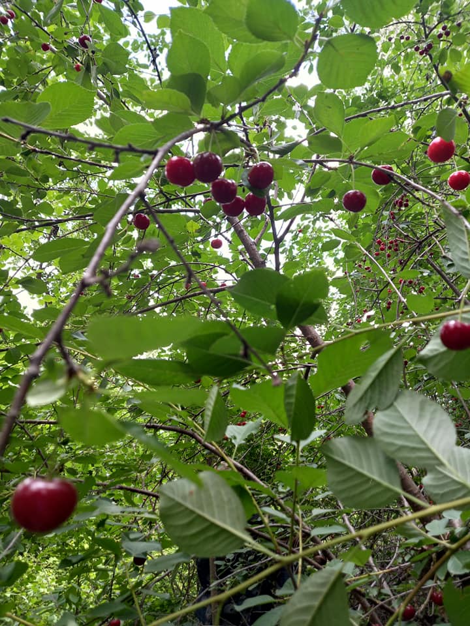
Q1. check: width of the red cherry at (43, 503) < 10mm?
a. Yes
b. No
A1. b.

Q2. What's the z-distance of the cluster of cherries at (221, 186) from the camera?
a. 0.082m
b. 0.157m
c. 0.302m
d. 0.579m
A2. c.

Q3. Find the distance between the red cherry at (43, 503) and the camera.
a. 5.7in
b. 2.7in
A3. a.

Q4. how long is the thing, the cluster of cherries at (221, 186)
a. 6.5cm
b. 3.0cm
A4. a.

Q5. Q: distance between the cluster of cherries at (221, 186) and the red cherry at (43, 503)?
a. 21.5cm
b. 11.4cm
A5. a.

